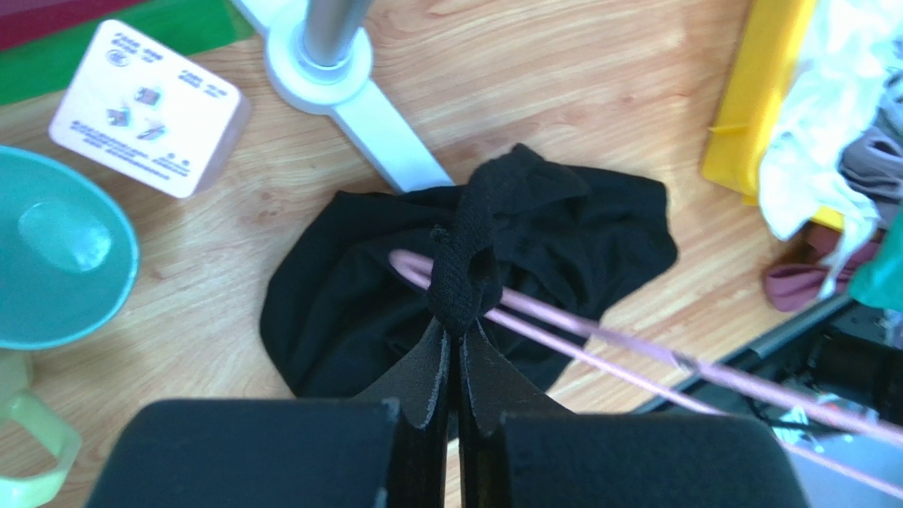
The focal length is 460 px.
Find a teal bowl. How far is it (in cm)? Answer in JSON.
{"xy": [70, 252], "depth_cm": 24.9}
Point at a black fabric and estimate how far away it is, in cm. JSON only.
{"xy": [362, 322], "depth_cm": 27.2}
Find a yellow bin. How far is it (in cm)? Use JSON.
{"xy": [766, 94], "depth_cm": 32.9}
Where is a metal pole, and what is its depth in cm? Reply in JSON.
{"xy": [321, 39], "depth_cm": 20.4}
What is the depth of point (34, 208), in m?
0.239
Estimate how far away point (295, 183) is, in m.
0.287
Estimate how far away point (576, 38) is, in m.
0.334
